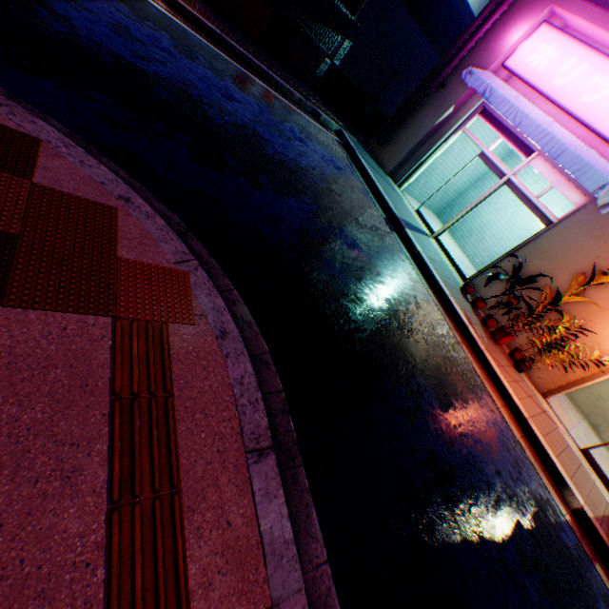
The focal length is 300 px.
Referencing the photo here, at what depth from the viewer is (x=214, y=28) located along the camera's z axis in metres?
7.34

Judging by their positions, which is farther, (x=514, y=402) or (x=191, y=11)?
(x=191, y=11)

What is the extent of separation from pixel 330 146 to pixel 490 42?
5.31 m

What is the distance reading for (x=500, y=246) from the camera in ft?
35.3

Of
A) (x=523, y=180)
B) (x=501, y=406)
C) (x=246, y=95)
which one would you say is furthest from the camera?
(x=523, y=180)

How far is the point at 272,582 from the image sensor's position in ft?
5.22

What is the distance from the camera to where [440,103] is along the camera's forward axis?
9523 mm

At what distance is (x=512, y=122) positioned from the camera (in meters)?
7.37

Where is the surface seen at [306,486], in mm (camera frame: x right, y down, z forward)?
(18, 1346, 2250)

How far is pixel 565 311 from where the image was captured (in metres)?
6.81

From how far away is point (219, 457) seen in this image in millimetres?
1780

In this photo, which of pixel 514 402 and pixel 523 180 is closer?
pixel 514 402

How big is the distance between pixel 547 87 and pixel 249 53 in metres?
7.60

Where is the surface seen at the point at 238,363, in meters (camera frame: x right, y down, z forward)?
(-0.49, 0.43, 2.24)

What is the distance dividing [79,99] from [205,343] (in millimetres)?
3024

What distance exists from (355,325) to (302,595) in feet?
9.11

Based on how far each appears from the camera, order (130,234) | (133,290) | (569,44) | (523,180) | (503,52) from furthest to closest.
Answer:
1. (523,180)
2. (503,52)
3. (569,44)
4. (130,234)
5. (133,290)

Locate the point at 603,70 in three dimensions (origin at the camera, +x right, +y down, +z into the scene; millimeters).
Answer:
(6634, -5179, 6750)

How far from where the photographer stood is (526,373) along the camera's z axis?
718 cm

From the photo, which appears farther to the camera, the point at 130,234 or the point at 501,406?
the point at 501,406

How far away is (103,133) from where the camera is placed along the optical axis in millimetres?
3055

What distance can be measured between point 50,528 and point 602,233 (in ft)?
31.0

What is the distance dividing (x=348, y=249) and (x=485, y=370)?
3.70 metres
